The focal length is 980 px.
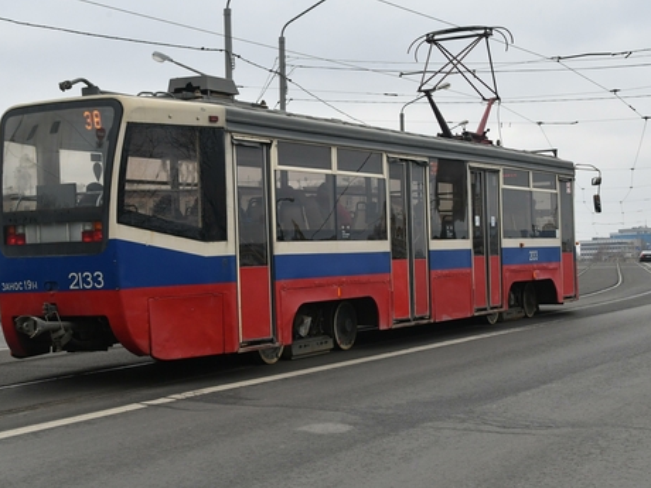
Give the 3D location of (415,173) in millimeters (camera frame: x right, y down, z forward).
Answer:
(1268, -999, 13924)

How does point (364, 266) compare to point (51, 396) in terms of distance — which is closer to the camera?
point (51, 396)

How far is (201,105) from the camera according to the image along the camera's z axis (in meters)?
10.2

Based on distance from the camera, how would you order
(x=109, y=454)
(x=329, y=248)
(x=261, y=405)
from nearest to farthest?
(x=109, y=454) < (x=261, y=405) < (x=329, y=248)

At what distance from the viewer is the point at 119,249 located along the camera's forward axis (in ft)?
30.6

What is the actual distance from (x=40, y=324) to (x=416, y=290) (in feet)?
19.1

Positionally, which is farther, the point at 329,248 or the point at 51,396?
the point at 329,248

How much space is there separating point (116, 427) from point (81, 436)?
379mm

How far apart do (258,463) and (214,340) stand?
12.7 ft

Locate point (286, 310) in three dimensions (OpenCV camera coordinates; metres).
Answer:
(-0.44, 0.75, 11.15)

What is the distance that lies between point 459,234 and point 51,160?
23.2ft

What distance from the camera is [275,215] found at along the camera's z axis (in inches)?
434

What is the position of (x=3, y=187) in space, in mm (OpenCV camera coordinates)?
(-3355, -590, 10211)

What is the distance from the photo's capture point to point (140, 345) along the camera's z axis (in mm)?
9438

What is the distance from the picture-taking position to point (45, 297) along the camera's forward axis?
32.2 feet

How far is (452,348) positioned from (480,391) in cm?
372

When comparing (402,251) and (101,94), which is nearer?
(101,94)

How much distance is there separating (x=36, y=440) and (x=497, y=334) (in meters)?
9.13

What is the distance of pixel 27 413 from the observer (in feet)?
27.1

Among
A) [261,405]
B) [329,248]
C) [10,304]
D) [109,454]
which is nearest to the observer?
[109,454]

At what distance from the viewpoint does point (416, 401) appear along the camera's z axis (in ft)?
28.6

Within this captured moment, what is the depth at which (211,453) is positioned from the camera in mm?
6632

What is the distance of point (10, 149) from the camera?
10.2 m
